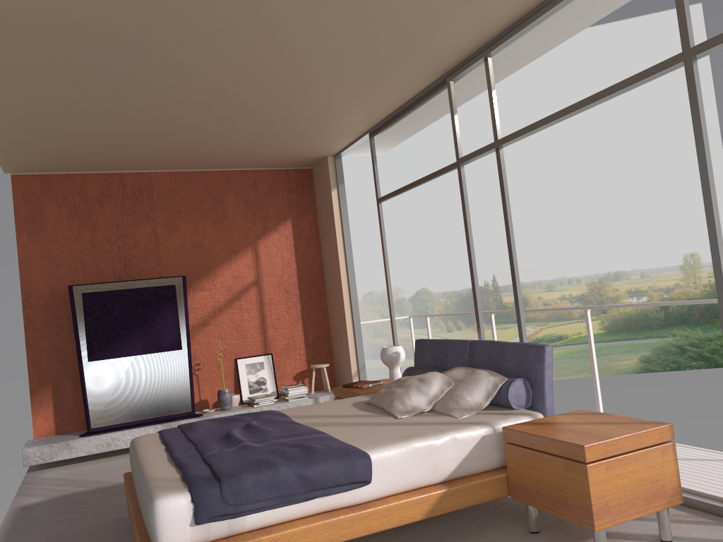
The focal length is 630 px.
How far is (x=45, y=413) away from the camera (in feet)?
22.2

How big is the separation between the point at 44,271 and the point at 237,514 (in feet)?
16.6

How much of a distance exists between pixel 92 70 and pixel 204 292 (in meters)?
3.56

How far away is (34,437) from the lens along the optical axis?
671 centimetres

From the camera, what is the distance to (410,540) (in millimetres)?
3432

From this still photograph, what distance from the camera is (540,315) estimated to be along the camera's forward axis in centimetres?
2323

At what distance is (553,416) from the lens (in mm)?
3532

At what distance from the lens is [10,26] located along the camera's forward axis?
12.0 feet

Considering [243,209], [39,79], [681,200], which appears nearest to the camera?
[39,79]

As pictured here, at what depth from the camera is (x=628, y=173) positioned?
22461 mm

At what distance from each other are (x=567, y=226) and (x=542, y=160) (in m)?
2.61

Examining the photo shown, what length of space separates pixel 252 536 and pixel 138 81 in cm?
340

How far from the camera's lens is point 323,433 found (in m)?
3.69

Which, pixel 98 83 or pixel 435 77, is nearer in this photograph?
pixel 98 83

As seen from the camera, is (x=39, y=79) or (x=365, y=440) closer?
(x=365, y=440)

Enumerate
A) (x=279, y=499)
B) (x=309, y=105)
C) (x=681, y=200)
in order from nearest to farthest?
1. (x=279, y=499)
2. (x=309, y=105)
3. (x=681, y=200)

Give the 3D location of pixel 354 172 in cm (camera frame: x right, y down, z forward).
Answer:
(-27, -399, 2534)

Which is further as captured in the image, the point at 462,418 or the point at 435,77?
the point at 435,77

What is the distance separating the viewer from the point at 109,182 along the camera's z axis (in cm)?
723

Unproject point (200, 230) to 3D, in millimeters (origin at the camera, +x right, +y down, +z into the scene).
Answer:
(-1946, -492, 7587)

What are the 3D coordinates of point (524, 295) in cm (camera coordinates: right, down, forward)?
(608, 91, 2341)

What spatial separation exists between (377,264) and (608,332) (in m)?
8.96

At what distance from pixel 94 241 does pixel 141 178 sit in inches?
35.7
